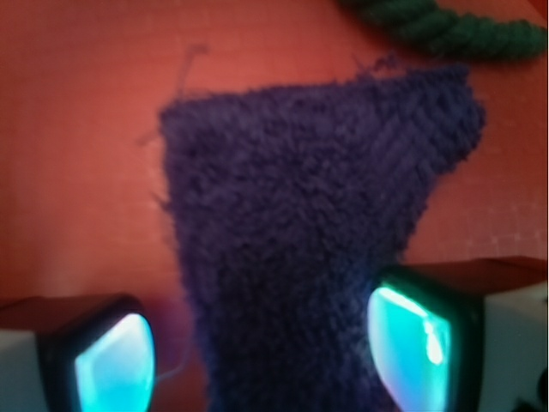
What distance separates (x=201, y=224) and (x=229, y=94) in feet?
0.112

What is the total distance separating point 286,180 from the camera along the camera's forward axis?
7.0cm

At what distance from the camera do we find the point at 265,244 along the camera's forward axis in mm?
69

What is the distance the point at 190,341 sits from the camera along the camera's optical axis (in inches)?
2.66

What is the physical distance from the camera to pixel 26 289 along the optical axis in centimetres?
6.9

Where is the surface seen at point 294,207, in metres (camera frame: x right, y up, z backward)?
(0.008, 0.001, -0.070)

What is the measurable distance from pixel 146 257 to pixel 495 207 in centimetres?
9.5

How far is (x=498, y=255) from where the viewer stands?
0.073 meters

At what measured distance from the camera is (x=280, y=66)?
3.06 inches

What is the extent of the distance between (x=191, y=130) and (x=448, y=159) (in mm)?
68

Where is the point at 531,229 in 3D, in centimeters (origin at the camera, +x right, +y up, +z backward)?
(7.8, -0.6, -7.4)

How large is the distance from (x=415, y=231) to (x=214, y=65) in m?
0.070

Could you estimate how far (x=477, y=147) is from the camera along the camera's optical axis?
0.076m

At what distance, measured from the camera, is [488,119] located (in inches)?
3.06

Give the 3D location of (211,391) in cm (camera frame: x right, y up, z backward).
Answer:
(-1.2, -4.4, -6.6)

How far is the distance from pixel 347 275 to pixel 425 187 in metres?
0.031

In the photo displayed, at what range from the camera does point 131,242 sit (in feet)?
0.233

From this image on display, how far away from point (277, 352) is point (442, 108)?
77 mm
